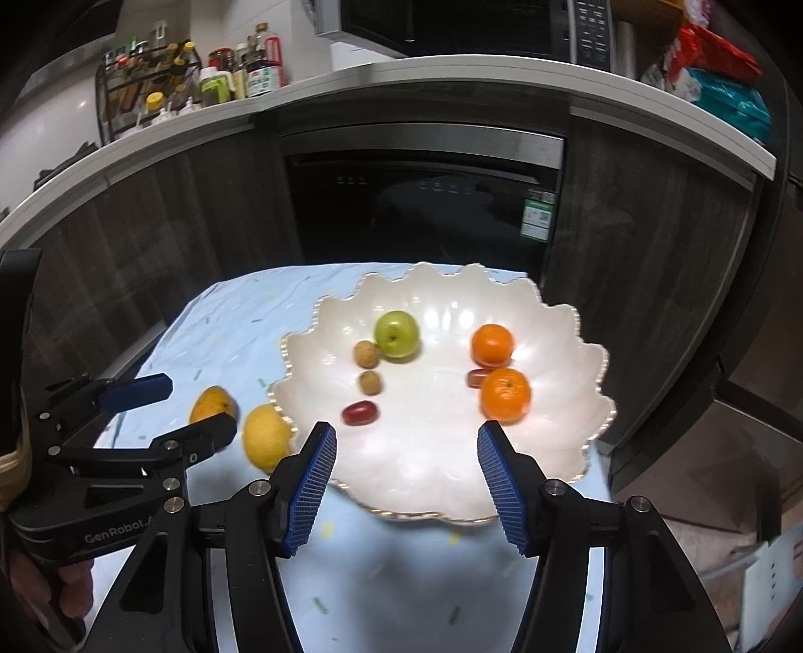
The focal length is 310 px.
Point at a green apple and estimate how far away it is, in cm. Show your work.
Location: (397, 336)
Opposite edges: (396, 310), (396, 357)
Span in the image = 357 − 310 = 47 px
Actual span ≈ 4.7 cm
Depth = focal length × actual span / span in the image = 310 × 4.7 / 47 = 31.0 cm
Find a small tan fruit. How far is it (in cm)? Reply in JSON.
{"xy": [369, 379], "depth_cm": 28.8}
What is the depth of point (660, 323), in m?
0.403
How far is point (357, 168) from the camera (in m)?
0.526
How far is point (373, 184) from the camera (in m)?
0.535
